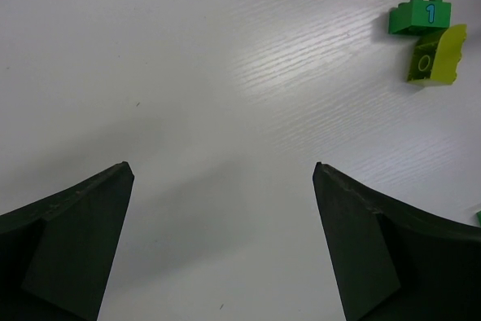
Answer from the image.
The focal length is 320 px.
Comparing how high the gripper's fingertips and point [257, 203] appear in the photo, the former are higher.
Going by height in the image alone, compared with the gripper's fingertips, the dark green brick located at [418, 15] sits higher.
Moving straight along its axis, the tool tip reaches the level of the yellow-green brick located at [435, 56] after 11.9 cm.
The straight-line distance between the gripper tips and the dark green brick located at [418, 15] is 20.1 cm.
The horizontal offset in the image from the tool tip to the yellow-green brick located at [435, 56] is 16.3 cm to the right.
